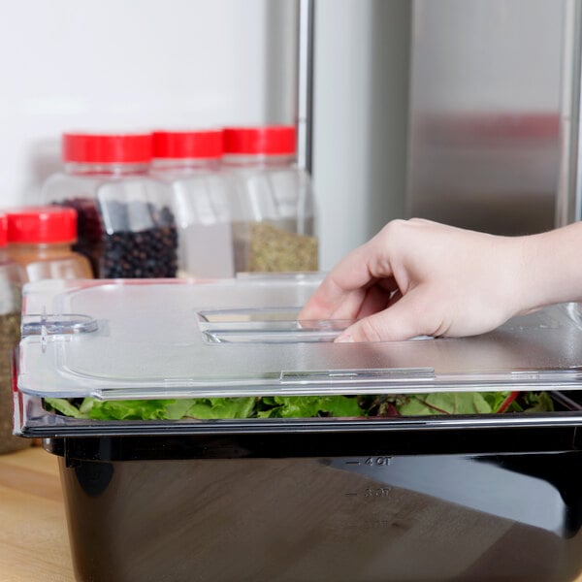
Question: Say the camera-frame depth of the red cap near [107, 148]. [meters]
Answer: 1.27

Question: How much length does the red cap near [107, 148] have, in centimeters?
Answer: 7

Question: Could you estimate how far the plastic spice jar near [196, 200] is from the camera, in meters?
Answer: 1.37

